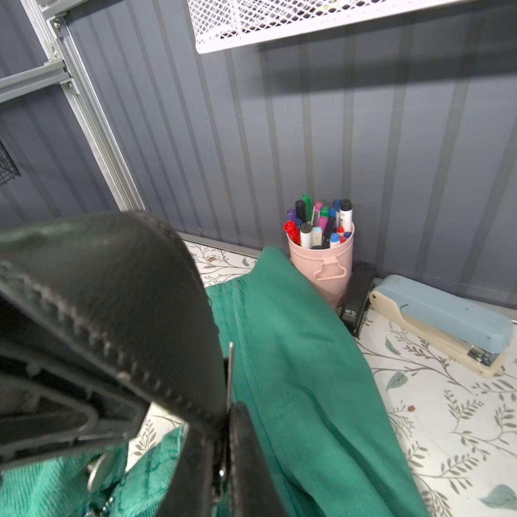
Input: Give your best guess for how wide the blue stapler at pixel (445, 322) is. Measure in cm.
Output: I'd put it at 6.6 cm.
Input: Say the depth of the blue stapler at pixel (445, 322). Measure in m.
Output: Maybe 0.345 m.
